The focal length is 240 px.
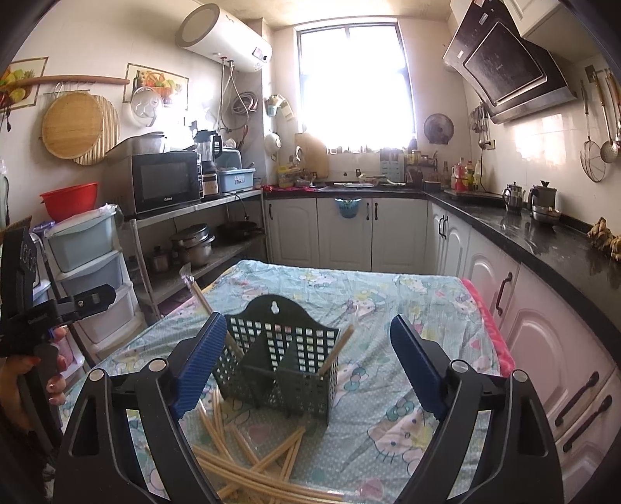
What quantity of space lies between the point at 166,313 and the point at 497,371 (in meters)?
1.19

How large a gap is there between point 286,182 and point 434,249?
1449 mm

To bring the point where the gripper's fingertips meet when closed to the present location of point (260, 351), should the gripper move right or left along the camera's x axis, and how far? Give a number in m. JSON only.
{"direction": "left", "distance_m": 0.068}

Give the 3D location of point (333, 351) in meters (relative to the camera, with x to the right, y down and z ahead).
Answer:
(0.025, 0.094, 0.218)

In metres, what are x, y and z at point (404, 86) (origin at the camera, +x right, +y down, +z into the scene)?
(0.924, -1.626, 1.742)

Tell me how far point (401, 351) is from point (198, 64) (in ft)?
7.10

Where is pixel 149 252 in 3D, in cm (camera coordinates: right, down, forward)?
(-94.6, -1.6, 119.3)

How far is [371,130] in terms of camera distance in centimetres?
198.5

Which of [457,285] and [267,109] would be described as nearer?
[457,285]

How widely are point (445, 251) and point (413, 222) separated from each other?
498 millimetres

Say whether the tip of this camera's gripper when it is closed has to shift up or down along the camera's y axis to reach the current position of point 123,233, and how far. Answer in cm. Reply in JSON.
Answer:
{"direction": "up", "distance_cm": 13.2}

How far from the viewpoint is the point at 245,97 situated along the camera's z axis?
173.3 cm

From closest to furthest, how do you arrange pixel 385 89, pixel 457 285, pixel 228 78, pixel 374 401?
pixel 374 401, pixel 457 285, pixel 228 78, pixel 385 89

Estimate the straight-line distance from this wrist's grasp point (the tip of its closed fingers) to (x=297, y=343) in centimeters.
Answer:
20.4

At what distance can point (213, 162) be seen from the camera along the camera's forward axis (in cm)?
128.5

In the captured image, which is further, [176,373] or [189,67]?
[189,67]

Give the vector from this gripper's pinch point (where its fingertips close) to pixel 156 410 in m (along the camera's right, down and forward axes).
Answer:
(-0.045, 0.009, -0.082)

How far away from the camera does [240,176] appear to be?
1585 millimetres

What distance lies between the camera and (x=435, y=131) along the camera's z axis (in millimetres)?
1707

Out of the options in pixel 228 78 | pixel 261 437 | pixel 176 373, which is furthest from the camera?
pixel 228 78

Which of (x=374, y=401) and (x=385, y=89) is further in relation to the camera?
(x=385, y=89)

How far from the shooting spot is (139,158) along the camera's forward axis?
75.3cm

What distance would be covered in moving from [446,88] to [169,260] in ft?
8.69

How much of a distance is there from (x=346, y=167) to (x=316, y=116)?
0.62 meters

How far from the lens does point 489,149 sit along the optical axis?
4.243 feet

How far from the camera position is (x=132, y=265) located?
1.00 metres

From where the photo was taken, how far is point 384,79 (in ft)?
5.83
